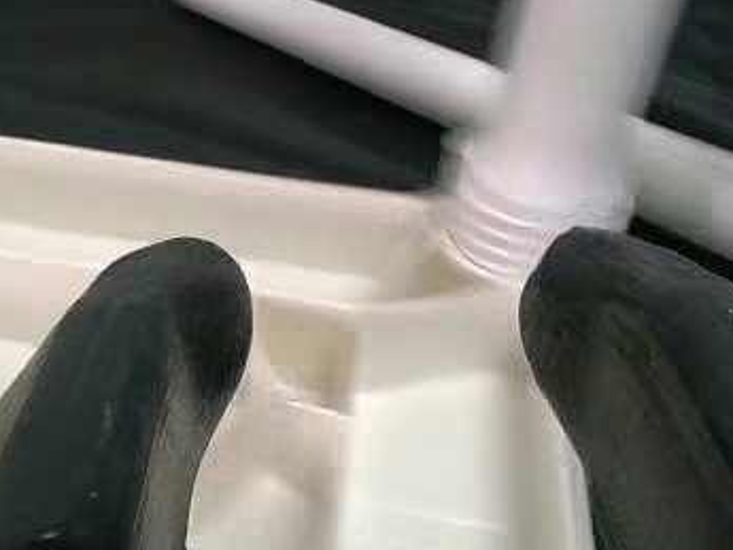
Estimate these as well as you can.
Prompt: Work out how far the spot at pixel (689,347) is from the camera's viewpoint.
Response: 0.071 meters

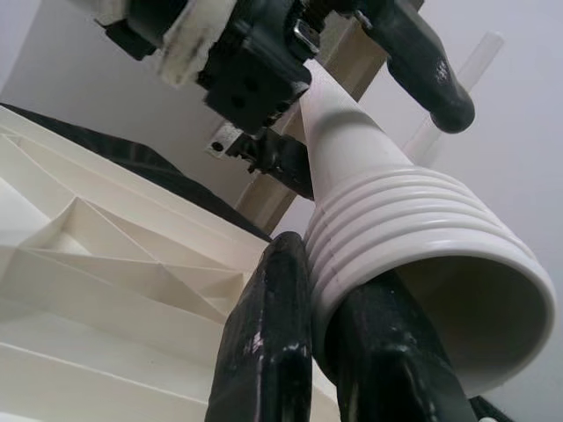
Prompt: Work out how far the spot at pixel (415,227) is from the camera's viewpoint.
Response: 0.063 meters

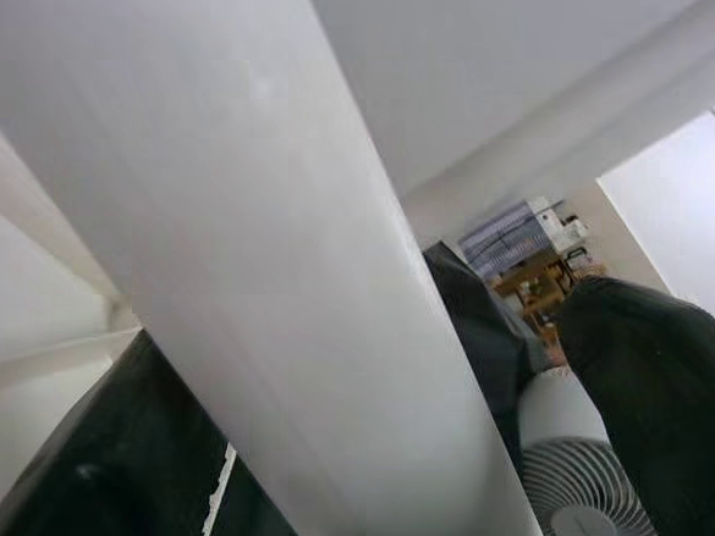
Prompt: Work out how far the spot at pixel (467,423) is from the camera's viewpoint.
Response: 0.068 meters

